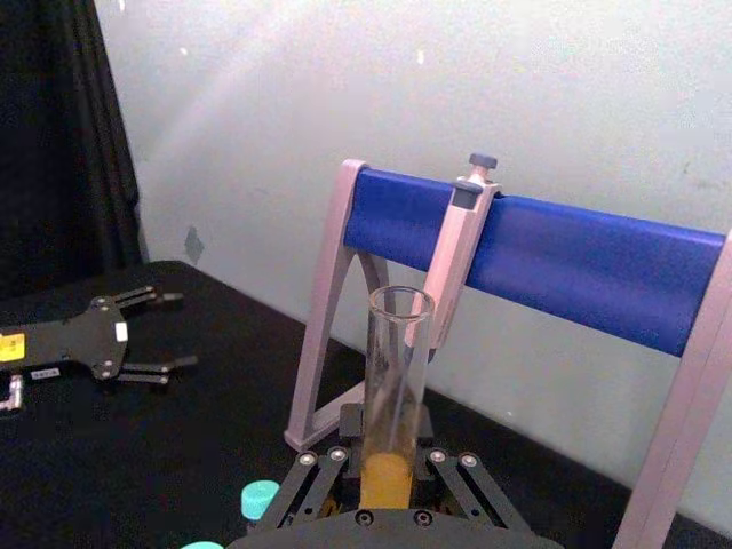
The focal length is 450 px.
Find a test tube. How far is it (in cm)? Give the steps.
Pixel: (397, 300)
Edges: (365, 395), (422, 399)
Span in the image = sqrt((422 - 365)**2 + (399 - 395)**2) = 57 px
Physical span ~ 1.6 cm
Depth = focal length * physical span / span in the image = 450 * 1.6 / 57 = 12.6 cm
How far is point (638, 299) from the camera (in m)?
0.251
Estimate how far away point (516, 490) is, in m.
0.403
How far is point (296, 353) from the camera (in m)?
0.596
